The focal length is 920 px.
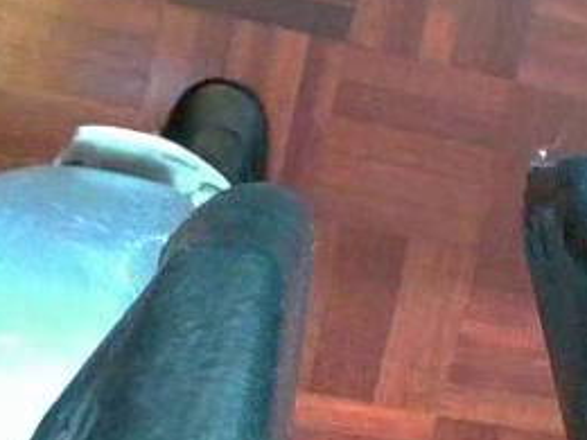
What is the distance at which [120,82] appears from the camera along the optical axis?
640mm

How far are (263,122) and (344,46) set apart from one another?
8.1cm

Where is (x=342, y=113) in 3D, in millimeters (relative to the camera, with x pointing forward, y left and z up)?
(654, -34, 78)

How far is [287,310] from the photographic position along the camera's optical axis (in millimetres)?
73

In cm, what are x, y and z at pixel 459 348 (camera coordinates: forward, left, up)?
(69.8, -12.8, -9.9)

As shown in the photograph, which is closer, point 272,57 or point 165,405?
point 165,405

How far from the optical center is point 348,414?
0.701m

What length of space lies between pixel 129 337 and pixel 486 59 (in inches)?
24.55

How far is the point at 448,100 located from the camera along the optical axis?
2.164 ft

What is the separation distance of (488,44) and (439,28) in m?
0.040

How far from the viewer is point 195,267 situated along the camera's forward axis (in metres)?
0.072

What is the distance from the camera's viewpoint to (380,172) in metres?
0.664

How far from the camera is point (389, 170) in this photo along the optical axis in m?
0.665

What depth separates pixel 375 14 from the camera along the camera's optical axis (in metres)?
0.641

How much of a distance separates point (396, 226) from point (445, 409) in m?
0.154

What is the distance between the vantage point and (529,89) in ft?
2.175

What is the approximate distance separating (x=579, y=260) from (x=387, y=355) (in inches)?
24.54

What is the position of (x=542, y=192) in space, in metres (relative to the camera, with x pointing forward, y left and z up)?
(0.093, -0.026, 0.003)

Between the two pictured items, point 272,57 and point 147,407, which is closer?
point 147,407

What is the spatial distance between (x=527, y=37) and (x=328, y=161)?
177mm
